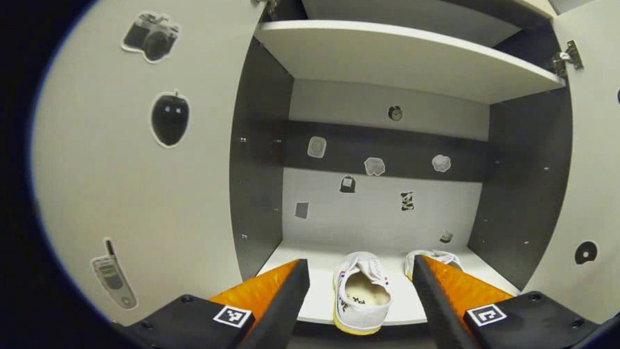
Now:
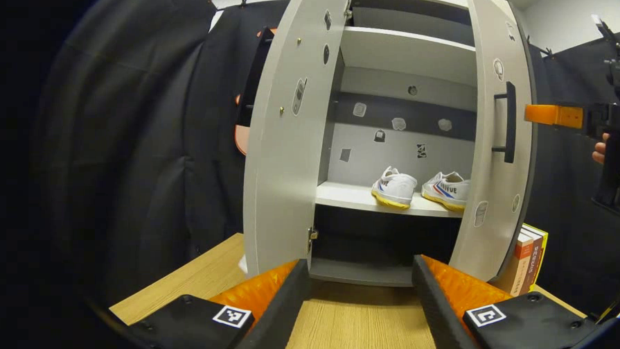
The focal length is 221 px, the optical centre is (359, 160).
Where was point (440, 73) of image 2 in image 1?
[439, 89]
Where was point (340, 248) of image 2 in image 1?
hidden
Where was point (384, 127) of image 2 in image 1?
[353, 171]
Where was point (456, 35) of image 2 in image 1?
[464, 29]
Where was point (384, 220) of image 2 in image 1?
hidden
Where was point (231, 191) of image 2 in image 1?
hidden
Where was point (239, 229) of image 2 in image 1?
hidden
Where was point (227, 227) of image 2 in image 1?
hidden
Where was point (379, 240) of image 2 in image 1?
hidden
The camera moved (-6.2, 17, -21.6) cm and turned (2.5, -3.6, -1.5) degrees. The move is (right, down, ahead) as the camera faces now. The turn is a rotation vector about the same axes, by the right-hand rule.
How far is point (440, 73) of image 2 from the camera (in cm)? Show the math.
Same point in image 1: (439, 89)
Lens distortion: too large to triangulate
Depth ≈ 62.7 cm
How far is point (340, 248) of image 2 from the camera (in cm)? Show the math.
Same point in image 1: hidden, so can't triangulate
Depth ≈ 62.1 cm
